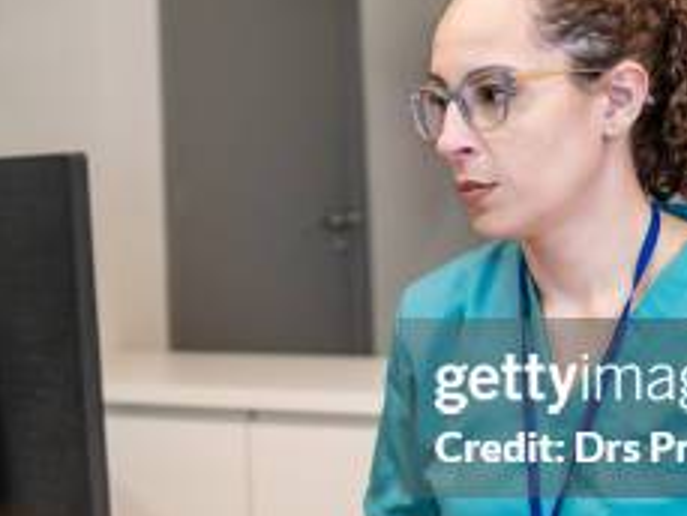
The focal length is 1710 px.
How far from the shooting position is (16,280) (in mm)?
1129

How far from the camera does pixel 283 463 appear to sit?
2.99m

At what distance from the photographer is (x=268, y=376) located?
10.4 feet

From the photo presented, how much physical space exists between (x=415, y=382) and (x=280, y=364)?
5.54 ft

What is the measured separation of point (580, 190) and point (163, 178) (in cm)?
270

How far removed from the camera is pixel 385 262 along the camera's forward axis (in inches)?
206

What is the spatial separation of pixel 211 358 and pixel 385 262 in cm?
166

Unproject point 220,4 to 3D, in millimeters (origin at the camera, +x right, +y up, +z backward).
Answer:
(-327, 674, -4508)

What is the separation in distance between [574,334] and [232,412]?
149cm

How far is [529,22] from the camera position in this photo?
158cm

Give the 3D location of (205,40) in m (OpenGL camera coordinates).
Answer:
(-0.36, 0.57, -4.44)

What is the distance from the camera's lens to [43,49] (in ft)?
13.3

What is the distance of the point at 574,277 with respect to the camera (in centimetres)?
163

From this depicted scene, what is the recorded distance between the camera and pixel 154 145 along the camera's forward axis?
13.6 ft

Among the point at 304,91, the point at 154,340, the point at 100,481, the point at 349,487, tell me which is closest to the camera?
the point at 100,481

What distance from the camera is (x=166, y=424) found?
313cm

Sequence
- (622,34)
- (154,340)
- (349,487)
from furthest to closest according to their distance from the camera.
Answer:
(154,340)
(349,487)
(622,34)

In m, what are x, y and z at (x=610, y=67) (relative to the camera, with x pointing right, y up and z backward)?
(0.25, 0.18, -1.60)

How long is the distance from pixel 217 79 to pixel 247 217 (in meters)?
0.38

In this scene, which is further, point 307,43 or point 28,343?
point 307,43

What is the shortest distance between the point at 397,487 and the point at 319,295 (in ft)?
10.4

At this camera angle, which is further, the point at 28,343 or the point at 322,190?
the point at 322,190
